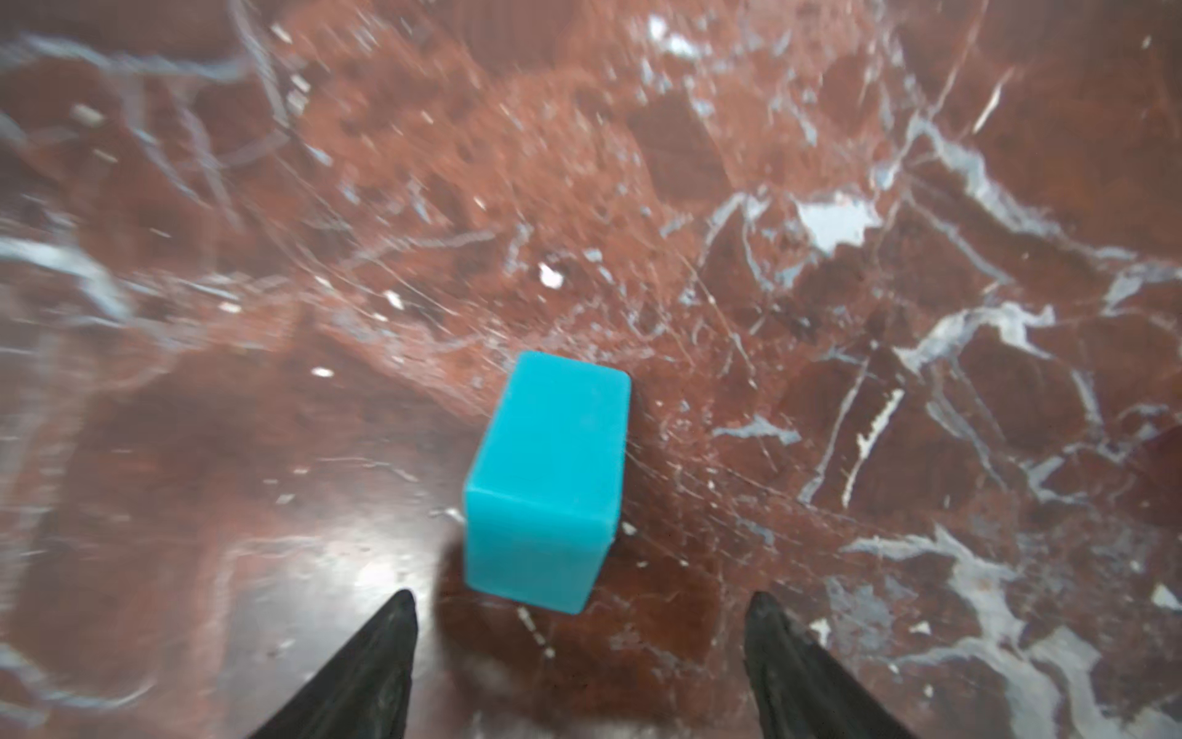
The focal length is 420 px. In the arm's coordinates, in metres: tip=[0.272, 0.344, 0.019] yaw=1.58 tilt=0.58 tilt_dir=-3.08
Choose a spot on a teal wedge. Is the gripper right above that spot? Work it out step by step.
Teal wedge: pixel (546, 479)
Going straight down, the gripper lands at: (571, 609)
Gap right in the picture: about -0.004 m
Gap up in the picture: about 0.029 m
Picture right, in the arm's axes = (cos(yaw), sin(yaw)) = (cos(1.58), sin(1.58)) = (-0.009, 1.000)
Picture up, in the arm's axes = (-sin(yaw), cos(yaw)) = (-1.000, -0.009)
Move = gap right * picture right + gap up * picture up = -0.004 * (-0.009, 1.000) + 0.029 * (-1.000, -0.009) = (-0.029, -0.004) m
New position = tip + move = (0.272, 0.344) + (-0.029, -0.004) = (0.243, 0.340) m
Distance to move = sqrt((-0.029)^2 + (-0.004)^2) = 0.029 m
Lined up (within 0.02 m)? 0.029 >= 0.02, so no
